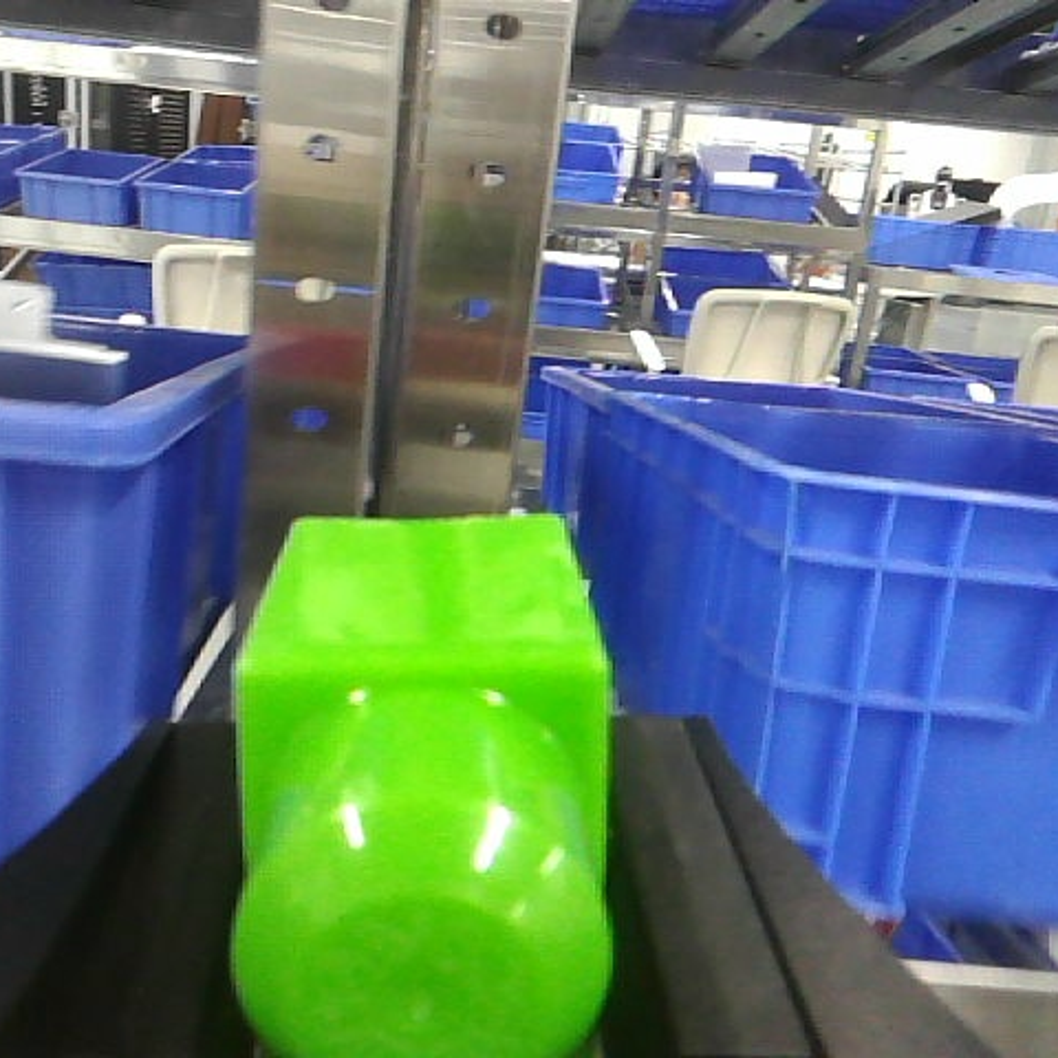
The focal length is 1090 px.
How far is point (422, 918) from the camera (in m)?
0.077
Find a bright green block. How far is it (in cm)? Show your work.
Pixel: (426, 677)
Edge pixels: (243, 787), (607, 787)
Size in the image = 607 − 243 = 364 px
Real size ≈ 3.0 cm
Distance from the camera = focal length × real size / size in the image = 1090 × 3.0 / 364 = 9.0 cm
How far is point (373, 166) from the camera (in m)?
0.407
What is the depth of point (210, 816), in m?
0.096
